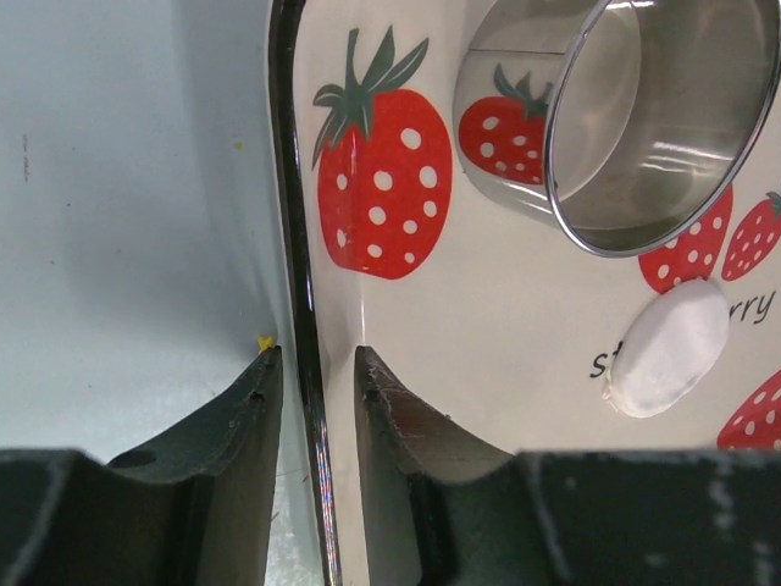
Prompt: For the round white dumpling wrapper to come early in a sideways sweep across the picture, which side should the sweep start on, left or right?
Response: right

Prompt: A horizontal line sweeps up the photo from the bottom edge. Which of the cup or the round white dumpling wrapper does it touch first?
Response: the round white dumpling wrapper

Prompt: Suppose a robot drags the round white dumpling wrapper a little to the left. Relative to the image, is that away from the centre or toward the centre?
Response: toward the centre

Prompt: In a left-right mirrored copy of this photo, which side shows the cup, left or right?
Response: left

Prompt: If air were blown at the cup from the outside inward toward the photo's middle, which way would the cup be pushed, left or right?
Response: left

